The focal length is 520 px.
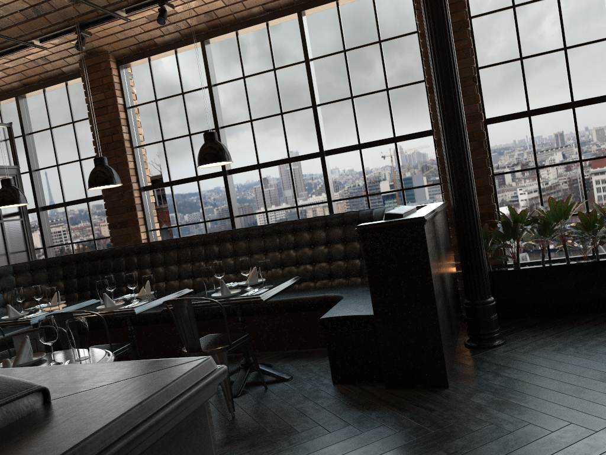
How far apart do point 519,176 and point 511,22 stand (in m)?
1.50

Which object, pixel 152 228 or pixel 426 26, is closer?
pixel 426 26

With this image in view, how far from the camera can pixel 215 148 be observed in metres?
4.10

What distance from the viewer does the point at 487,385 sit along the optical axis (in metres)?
3.42

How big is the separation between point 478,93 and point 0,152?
6.02m

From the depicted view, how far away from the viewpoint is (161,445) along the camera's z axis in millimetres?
680

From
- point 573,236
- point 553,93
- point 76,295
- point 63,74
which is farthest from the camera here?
point 63,74

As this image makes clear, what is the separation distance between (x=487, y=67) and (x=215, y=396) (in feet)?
13.1

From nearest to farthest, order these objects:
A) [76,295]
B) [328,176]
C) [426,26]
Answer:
[426,26] < [328,176] < [76,295]

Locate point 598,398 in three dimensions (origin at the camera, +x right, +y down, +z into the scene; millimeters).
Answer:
(1679, 970, 2982)

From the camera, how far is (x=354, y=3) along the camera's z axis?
5600 mm

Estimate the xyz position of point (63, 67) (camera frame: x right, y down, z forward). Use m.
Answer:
(-3.07, -2.05, 6.73)

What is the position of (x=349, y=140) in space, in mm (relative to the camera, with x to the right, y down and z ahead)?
(510, -952, 5763)

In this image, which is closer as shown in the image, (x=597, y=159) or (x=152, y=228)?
(x=597, y=159)

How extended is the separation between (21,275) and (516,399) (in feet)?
18.5

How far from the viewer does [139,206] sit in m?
6.60

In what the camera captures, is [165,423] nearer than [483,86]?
Yes

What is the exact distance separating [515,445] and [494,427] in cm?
22

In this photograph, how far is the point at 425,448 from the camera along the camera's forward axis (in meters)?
2.74

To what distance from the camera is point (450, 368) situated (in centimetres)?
368

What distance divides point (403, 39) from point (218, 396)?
394cm

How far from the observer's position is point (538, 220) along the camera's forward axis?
5.20 metres

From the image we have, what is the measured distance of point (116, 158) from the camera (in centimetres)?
656
